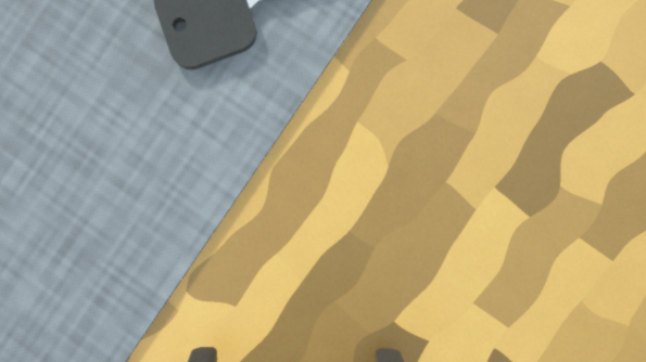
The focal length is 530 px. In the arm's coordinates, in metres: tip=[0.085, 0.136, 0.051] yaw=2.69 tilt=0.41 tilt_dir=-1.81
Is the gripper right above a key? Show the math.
Key: pixel (227, 8)
Going straight down, the gripper lands at: (297, 351)
Gap right in the image ≈ -0.021 m
Gap up in the image ≈ 0.096 m
Image right, in the arm's axes = (cos(yaw), sin(yaw)) = (cos(2.69), sin(2.69)) = (-0.900, 0.436)
Image up, in the arm's axes = (-sin(yaw), cos(yaw)) = (-0.436, -0.900)
Move = gap right × image right + gap up × image up = -0.021 × (-0.900, 0.436) + 0.096 × (-0.436, -0.900) = (-0.023, -0.096) m
Goal = tip + move = (0.085, 0.136) + (-0.023, -0.096) = (0.062, 0.040) m
Distance to move = √((-0.023)² + (-0.096)²) = 0.099 m
Lined up (within 0.02 m)? 0.099 ≥ 0.02, so no
